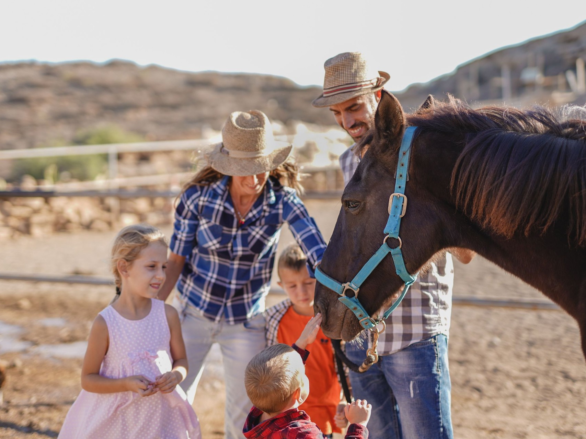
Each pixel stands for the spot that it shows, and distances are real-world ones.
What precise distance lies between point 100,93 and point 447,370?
1649 inches

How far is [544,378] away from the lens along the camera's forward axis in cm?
443

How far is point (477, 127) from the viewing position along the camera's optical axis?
1.69 m

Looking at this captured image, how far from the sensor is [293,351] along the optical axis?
1858mm

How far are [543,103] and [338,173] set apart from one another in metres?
18.7

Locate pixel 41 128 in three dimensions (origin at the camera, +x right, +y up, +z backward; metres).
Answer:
(-16.62, 6.05, -32.64)

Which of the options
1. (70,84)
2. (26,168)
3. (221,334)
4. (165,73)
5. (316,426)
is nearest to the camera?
(316,426)

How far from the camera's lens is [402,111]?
68.1 inches

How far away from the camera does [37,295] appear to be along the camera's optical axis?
6926 millimetres

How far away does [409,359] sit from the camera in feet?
6.72

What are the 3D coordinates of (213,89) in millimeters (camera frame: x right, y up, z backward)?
(-7512, 12195, -46553)

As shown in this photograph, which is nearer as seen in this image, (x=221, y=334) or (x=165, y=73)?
(x=221, y=334)

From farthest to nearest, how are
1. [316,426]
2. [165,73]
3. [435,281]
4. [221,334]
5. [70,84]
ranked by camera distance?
1. [165,73]
2. [70,84]
3. [221,334]
4. [435,281]
5. [316,426]

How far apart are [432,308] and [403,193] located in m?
0.61

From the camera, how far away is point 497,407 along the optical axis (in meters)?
3.89

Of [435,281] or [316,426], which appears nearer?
[316,426]

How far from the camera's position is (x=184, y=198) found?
9.02ft

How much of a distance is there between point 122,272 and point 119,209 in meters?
11.4

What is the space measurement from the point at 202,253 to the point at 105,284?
206 cm

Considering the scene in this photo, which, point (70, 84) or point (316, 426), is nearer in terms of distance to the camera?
point (316, 426)

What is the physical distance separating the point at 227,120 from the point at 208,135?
65.8 ft

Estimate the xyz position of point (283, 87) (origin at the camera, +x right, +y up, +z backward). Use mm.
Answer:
(-981, 13410, -50366)

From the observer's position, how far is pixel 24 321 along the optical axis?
5726mm
